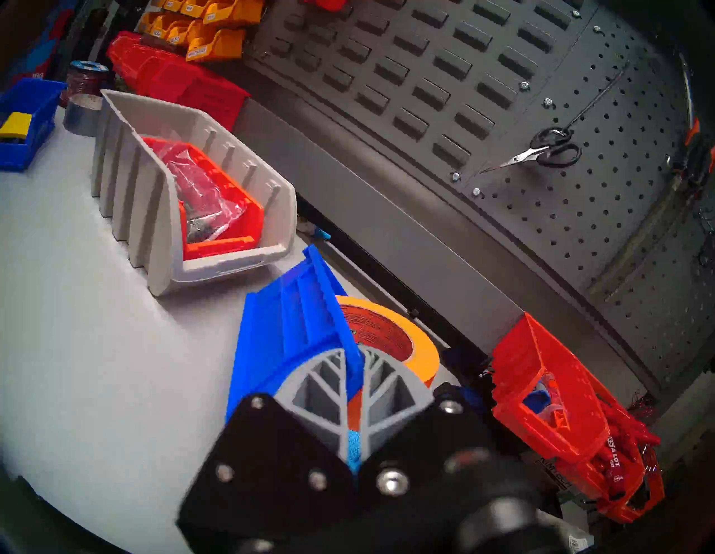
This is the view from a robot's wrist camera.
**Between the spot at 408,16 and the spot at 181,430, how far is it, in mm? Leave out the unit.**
561

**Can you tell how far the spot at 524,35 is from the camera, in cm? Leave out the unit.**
28.7

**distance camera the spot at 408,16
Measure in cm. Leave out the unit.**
34.0

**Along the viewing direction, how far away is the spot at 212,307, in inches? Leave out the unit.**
10.8

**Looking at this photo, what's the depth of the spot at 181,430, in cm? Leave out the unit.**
17.1

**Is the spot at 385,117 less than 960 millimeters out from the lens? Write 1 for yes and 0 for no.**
1

